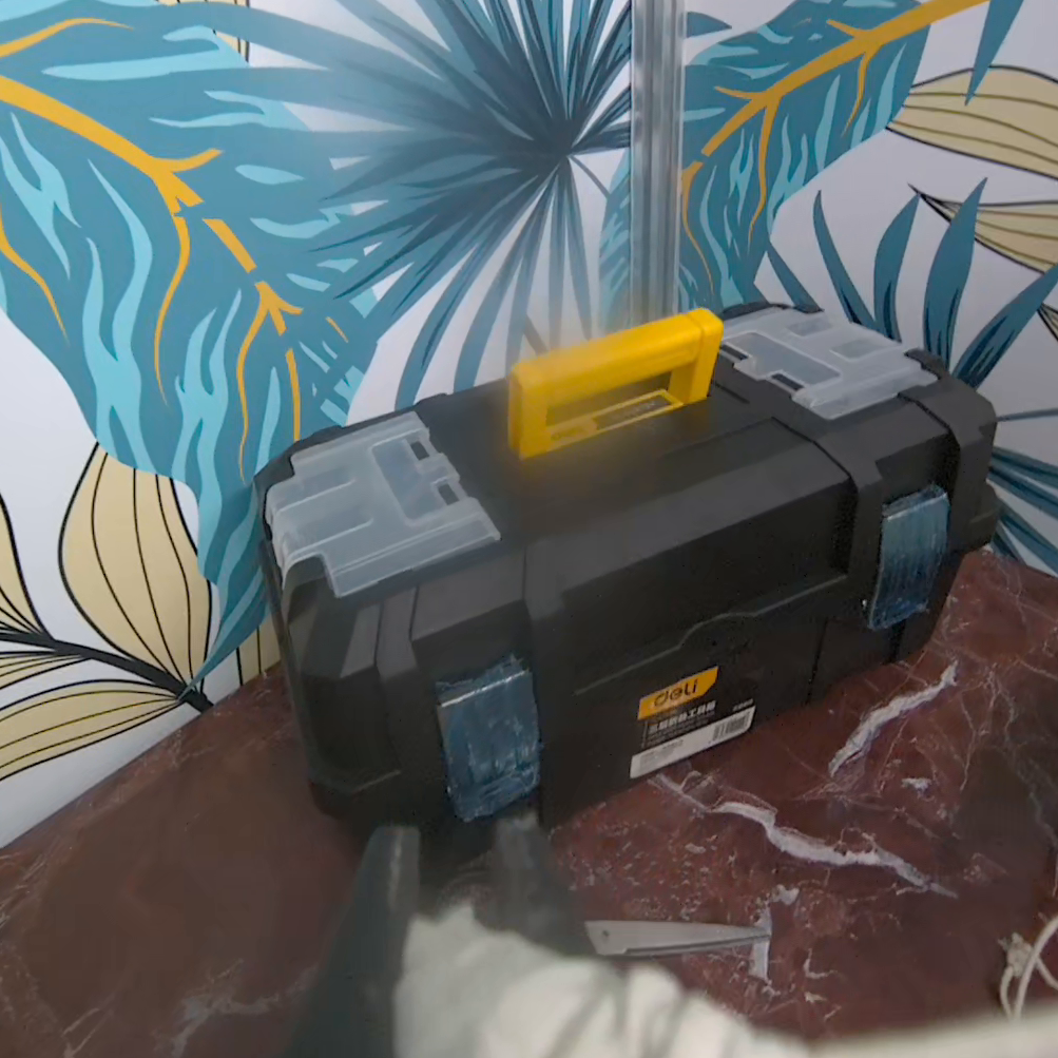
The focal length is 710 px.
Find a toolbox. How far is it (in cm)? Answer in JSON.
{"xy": [583, 563], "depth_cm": 33.1}
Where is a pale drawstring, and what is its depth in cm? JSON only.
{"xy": [1026, 967], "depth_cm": 32.8}
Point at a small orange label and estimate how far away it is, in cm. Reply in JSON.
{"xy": [675, 695], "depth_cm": 39.0}
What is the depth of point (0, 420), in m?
0.388
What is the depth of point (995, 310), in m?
0.534
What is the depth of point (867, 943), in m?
0.346
